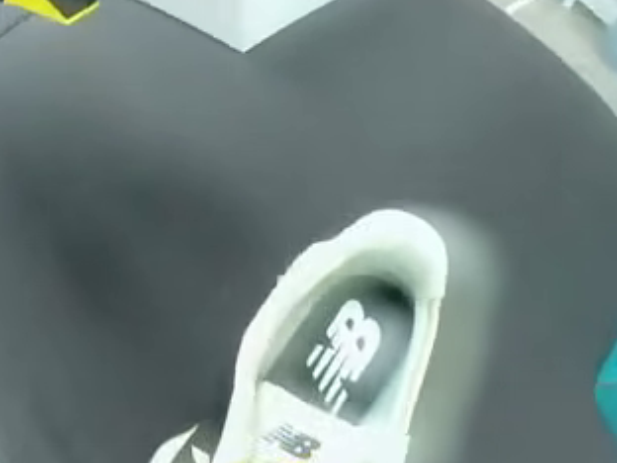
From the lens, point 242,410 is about 14.9 cm away.
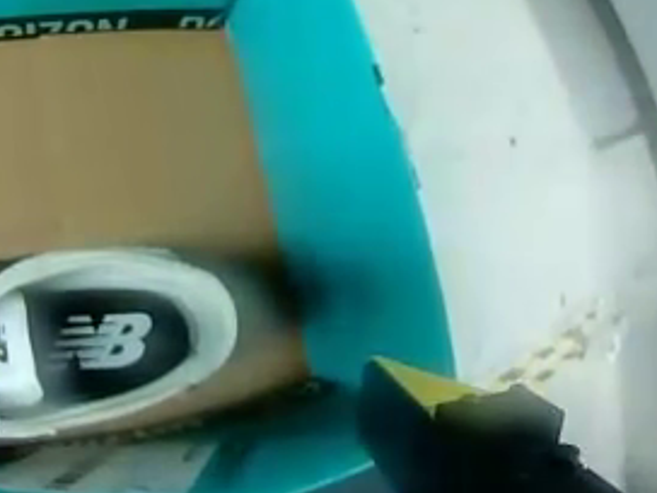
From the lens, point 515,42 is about 178.9 cm away.
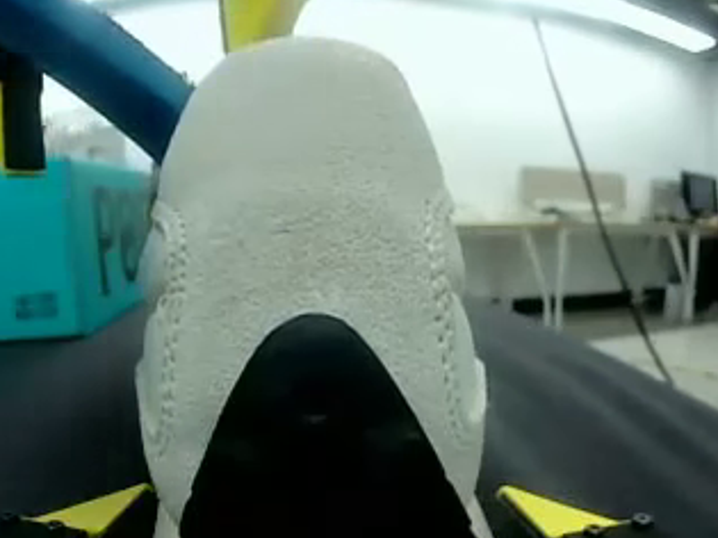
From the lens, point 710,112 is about 359.8 cm away.
